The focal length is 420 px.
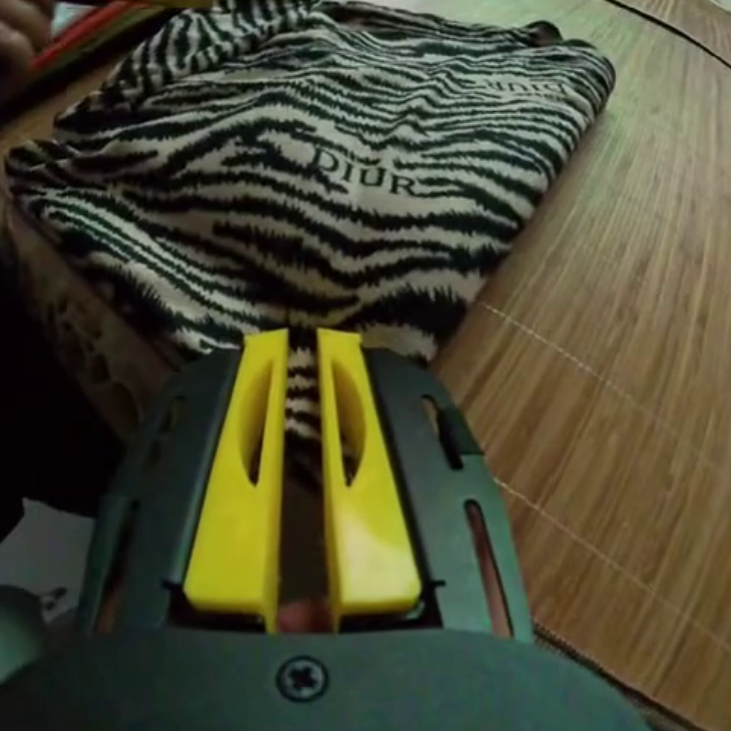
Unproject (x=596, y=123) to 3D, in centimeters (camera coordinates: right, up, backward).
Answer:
(20.1, 20.0, -29.5)

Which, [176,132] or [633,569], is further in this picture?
[176,132]

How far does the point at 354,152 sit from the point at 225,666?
0.23 metres

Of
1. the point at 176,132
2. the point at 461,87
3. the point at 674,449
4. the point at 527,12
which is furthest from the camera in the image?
the point at 527,12

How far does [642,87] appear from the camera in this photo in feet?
1.12

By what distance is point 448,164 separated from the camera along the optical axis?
0.21 metres

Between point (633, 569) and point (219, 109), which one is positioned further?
point (219, 109)

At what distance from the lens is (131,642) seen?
0.04 metres

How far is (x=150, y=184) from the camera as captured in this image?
0.21m

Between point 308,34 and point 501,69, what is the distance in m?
0.15

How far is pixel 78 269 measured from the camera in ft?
0.68

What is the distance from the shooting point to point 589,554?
160 millimetres

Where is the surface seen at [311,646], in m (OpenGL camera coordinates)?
(-0.006, -0.037, -0.049)

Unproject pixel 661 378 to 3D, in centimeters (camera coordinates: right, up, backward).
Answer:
(16.0, -0.7, -19.8)

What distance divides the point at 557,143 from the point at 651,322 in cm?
12.1

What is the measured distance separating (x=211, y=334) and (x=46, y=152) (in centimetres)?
20.7

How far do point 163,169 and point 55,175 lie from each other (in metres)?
0.09

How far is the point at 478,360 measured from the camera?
0.20 m

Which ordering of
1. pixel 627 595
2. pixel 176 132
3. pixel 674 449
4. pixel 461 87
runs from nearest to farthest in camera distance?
pixel 627 595 < pixel 674 449 < pixel 176 132 < pixel 461 87

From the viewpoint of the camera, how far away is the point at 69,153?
22.0cm

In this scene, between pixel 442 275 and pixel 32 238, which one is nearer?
pixel 442 275

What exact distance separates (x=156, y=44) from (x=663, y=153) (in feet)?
1.41

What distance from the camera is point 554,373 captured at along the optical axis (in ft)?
0.64
